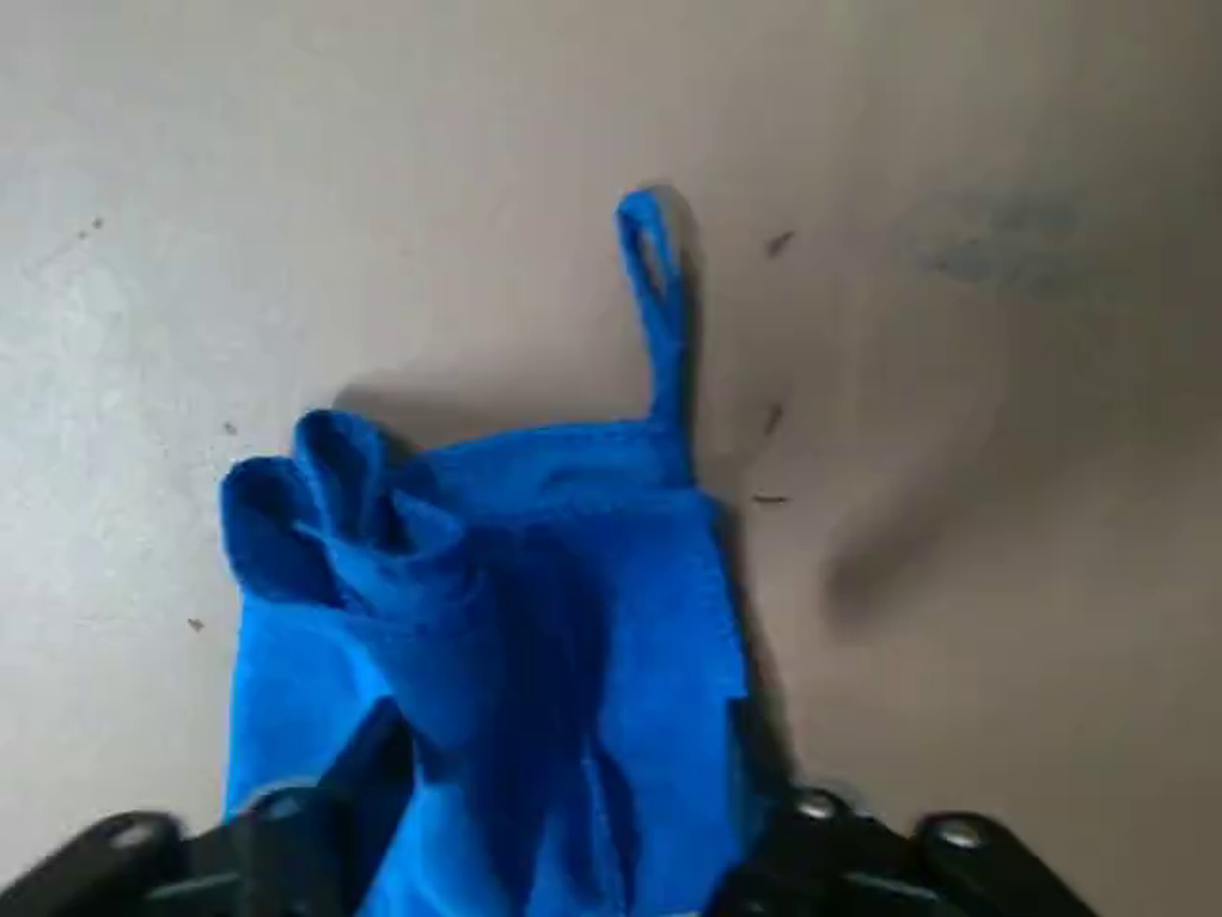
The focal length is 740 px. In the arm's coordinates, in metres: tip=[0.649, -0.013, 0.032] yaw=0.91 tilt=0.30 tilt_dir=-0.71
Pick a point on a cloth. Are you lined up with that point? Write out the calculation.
Cloth: pixel (497, 612)
Going straight down, the gripper lands at: (578, 663)
Error right in the image ≈ -0.016 m
Error up in the image ≈ 0.021 m
Image right, in the arm's axes = (cos(yaw), sin(yaw)) = (cos(0.91), sin(0.91)) = (0.614, 0.790)
Image up, in the arm's axes = (-sin(yaw), cos(yaw)) = (-0.790, 0.614)
Move = error right * image right + error up * image up = -0.016 * (0.614, 0.790) + 0.021 * (-0.790, 0.614) = (-0.026, 0.000) m
New position = tip + move = (0.649, -0.013) + (-0.026, 0.000) = (0.623, -0.013) m
Distance to move = sqrt((-0.026)^2 + 0.000^2) = 0.026 m
Lined up (within 0.02 m)? 0.026 >= 0.02, so no
